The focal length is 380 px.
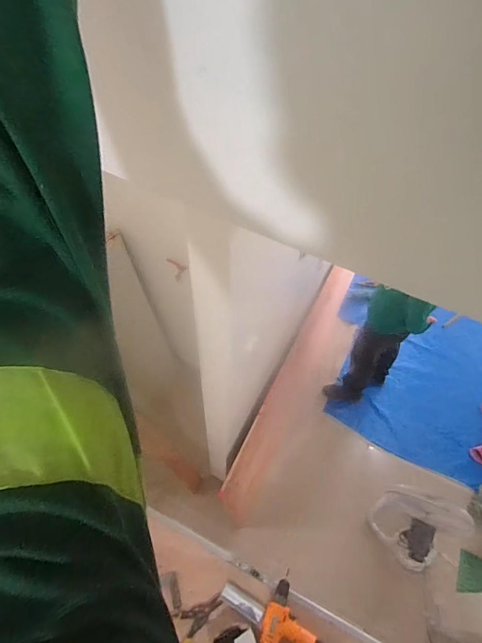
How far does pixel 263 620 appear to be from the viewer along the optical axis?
119.6 centimetres

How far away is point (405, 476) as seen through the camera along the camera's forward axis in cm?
254.1

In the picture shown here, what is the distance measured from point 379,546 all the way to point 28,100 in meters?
2.375

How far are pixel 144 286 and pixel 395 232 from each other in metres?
1.779

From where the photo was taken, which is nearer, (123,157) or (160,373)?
(123,157)

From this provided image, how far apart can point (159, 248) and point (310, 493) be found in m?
1.679

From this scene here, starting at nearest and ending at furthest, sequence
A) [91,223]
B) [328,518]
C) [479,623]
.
[91,223] < [479,623] < [328,518]

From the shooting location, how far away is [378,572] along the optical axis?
6.380ft

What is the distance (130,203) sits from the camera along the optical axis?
1.875m

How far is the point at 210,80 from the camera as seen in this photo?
1.245 ft

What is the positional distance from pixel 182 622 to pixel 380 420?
6.051ft

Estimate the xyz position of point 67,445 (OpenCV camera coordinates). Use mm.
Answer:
(-74, 53, 165)

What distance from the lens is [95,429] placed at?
7.04 inches

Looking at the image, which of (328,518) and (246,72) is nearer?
(246,72)

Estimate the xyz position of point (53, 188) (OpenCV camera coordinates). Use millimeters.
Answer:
(-94, -67, 190)

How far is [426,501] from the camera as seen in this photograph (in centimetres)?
187.8

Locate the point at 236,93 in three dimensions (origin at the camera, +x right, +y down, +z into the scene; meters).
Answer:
(-0.005, -0.235, 0.380)

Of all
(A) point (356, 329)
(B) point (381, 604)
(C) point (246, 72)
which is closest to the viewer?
(C) point (246, 72)

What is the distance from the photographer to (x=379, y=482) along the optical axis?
2.551m

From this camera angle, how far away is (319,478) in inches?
90.92

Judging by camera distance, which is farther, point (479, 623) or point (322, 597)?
point (322, 597)

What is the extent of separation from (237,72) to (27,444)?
37.0cm

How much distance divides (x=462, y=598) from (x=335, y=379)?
136.7 cm
